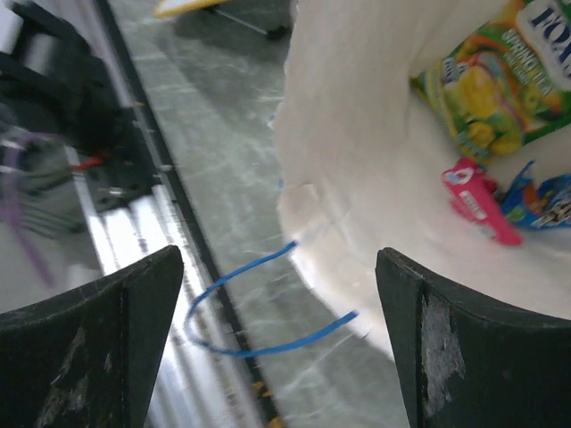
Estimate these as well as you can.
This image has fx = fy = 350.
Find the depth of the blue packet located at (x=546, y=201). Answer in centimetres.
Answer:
32 centimetres
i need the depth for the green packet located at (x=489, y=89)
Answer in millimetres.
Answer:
351 millimetres
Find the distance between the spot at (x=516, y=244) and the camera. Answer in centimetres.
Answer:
34 centimetres
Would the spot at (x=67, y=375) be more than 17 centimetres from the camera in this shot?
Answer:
nope
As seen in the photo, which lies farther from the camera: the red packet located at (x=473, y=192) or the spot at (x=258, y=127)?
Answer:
the spot at (x=258, y=127)
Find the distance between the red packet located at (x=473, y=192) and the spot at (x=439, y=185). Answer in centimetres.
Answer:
5 centimetres
